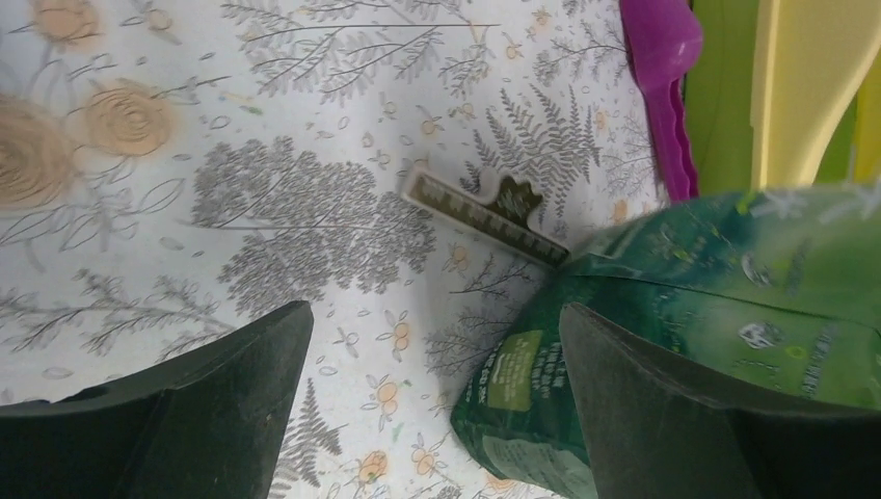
### Is the green bag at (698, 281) less than 0.32 m from where the fingers end?
yep

### how much distance between gripper fingers and the scoop at (662, 26)
No need to be exact. Use a full sentence.
The gap between the jaw tips and the scoop at (662, 26) is about 0.34 m.

